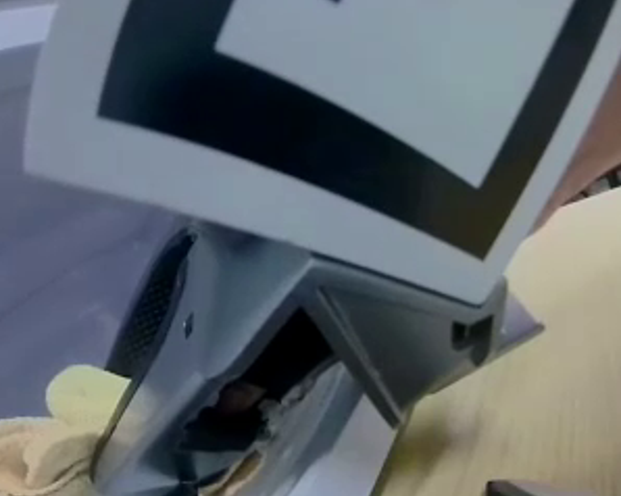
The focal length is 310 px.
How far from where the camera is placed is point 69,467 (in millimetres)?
94

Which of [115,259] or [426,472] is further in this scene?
[115,259]

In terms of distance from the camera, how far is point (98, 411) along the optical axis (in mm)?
110

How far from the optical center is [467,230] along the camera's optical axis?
5.1cm

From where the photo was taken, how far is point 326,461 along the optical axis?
0.321 ft

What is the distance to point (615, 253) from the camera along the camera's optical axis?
16.7 cm

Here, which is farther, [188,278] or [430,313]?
[188,278]

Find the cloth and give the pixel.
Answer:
[17,453]

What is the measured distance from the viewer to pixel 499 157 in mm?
47

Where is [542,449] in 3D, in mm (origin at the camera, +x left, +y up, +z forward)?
(-92, -74, 86)

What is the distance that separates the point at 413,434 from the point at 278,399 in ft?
0.279

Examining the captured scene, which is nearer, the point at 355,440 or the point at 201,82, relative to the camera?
the point at 201,82

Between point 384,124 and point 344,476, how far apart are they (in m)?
0.117

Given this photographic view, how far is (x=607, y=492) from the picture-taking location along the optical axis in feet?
0.180

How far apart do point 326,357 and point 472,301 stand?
0.163 ft

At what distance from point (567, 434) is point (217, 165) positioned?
5.71 inches

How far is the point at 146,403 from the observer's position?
86mm

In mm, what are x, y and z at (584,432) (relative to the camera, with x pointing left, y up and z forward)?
(-107, -66, 81)
